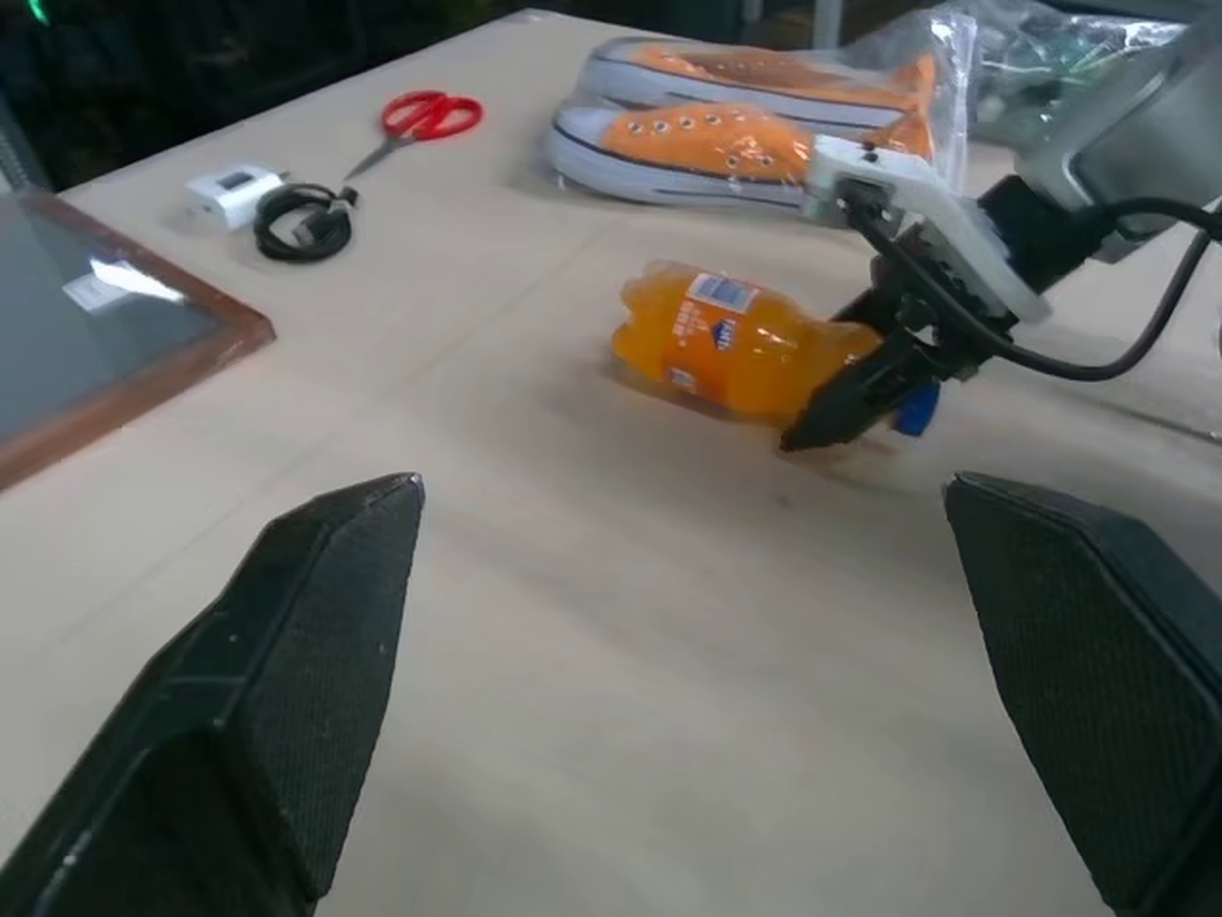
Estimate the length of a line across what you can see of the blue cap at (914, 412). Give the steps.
Actual size ≈ 2.4 cm
Opposite edges: (904, 433), (930, 382)
Size in the image = √((930 - 904)² + (433 - 382)²) = 57 px
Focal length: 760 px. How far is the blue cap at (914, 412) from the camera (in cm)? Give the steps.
Distance = focal length · actual size / size in the image = 760 · 2.4 / 57 = 32.0 cm
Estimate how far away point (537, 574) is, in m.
0.298
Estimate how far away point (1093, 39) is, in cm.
53.8
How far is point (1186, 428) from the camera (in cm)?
35.0
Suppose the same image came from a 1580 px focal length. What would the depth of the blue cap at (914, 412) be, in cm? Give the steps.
Distance = focal length · actual size / size in the image = 1580 · 2.4 / 57 = 66.5 cm
